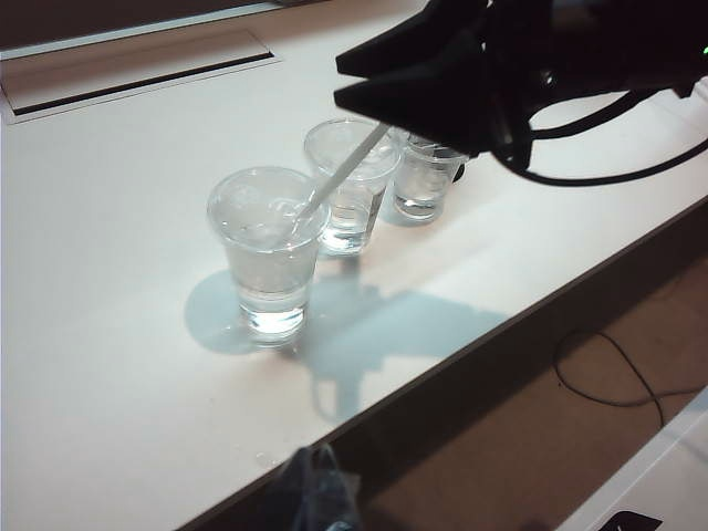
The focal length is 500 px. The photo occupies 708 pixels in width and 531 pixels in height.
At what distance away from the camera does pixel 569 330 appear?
1.39 m

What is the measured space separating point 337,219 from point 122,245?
23.4 cm

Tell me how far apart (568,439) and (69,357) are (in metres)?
1.09

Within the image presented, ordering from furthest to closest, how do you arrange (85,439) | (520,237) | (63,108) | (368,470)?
(368,470) → (63,108) → (520,237) → (85,439)

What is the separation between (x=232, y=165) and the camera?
64.3cm

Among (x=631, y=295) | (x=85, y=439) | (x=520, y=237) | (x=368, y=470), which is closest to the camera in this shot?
(x=85, y=439)

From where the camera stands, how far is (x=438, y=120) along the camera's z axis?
283mm

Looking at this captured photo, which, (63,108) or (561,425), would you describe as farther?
(561,425)

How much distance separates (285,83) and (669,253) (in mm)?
1413

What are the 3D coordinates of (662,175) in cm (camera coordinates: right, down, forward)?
(43.3, -13.3, 73.3)

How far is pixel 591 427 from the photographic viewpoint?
121.2cm

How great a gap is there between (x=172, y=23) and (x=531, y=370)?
1103 mm

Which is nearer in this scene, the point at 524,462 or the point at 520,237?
the point at 520,237

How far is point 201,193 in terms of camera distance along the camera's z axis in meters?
0.61

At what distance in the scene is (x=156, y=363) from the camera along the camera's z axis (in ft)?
1.51

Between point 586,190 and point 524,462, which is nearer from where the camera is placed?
point 586,190

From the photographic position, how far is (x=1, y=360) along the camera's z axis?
446 mm

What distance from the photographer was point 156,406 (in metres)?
0.44

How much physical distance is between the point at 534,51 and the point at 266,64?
0.62 m

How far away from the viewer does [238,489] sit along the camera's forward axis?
401 mm

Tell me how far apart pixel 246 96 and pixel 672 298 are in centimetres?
137.7

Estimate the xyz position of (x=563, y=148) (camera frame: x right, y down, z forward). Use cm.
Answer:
(29.7, -17.5, 74.8)

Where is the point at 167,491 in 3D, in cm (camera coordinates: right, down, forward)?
(-15.3, 17.6, 39.5)
